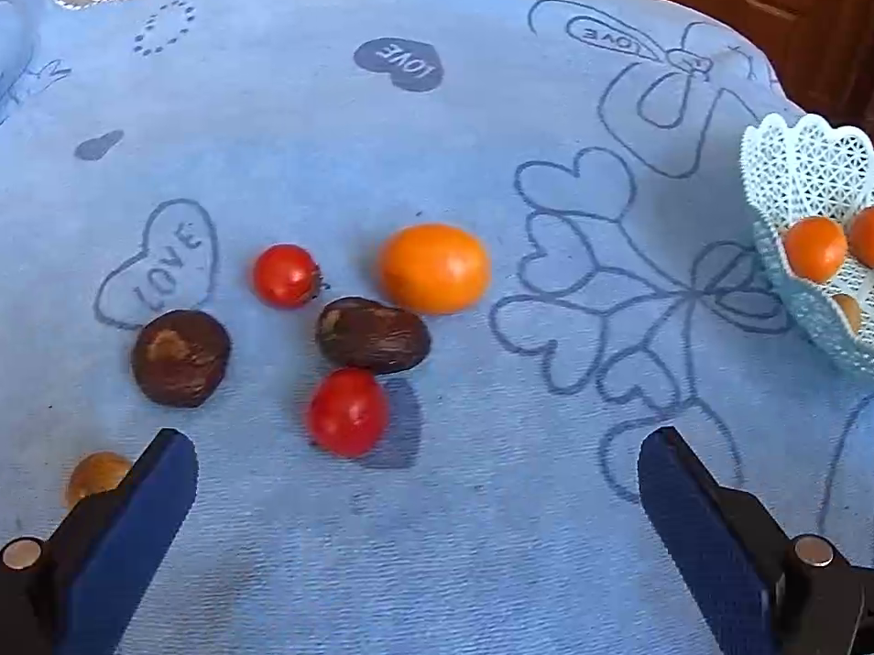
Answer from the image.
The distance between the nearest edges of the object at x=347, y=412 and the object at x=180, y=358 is 37 millimeters.
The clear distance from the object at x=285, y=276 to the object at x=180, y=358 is 27 millimeters.
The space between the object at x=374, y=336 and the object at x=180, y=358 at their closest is 34 millimeters.
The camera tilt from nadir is 37°.
